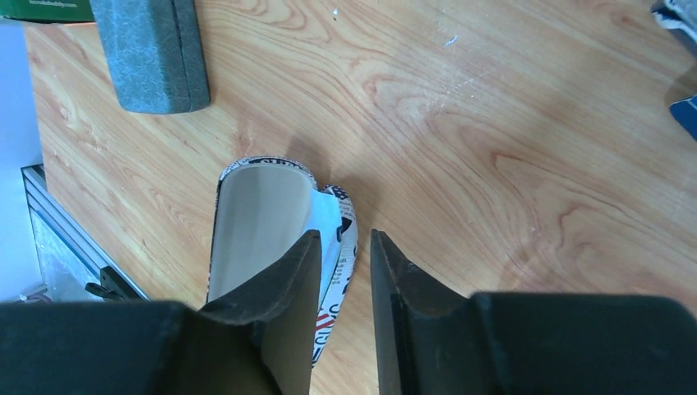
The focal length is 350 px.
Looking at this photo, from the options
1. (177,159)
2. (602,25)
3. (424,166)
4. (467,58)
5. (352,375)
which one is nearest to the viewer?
(602,25)

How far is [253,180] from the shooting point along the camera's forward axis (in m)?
0.204

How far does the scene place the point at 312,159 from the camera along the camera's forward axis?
8.94 inches

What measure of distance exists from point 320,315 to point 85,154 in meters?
0.365

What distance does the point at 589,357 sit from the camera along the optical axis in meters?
0.031

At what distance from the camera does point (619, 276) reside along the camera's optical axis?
0.157 meters

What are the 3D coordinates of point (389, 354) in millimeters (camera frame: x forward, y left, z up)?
(78, -10, -35)

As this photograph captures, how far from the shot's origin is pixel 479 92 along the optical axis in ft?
0.531

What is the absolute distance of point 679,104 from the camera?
121 mm

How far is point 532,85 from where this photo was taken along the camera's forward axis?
15.0 cm

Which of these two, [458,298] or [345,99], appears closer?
[458,298]

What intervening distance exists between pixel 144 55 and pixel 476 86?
204mm

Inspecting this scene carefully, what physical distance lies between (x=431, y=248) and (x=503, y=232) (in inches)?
1.64

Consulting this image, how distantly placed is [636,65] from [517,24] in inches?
1.81

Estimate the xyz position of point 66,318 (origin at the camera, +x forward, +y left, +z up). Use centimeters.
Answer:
(3.3, 2.7, -1.2)

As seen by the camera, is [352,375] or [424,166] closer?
[424,166]

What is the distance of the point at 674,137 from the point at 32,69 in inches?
21.91

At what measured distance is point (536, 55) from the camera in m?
0.145

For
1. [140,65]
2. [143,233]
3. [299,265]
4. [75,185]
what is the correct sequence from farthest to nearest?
[75,185], [143,233], [140,65], [299,265]

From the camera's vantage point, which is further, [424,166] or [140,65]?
[140,65]

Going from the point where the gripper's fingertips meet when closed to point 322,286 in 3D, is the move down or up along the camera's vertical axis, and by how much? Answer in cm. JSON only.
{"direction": "down", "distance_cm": 3.0}

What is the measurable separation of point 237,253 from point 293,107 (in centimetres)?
10.3

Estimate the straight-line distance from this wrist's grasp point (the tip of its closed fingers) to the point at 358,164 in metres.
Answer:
0.072

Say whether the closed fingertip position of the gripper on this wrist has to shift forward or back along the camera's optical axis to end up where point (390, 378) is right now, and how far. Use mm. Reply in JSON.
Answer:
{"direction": "back", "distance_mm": 70}

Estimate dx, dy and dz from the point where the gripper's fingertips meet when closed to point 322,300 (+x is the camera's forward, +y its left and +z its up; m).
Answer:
(0.040, 0.006, -0.038)

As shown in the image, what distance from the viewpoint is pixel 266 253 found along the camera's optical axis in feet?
0.789

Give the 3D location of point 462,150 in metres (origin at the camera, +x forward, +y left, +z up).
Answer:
(0.175, -0.058, 0.022)
